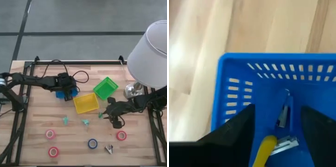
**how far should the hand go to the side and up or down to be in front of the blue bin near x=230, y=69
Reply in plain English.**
3.8 cm to the left and 2.5 cm up.

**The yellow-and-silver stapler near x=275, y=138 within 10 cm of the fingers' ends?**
yes

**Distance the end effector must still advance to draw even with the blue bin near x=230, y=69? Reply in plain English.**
2.2 cm forward.

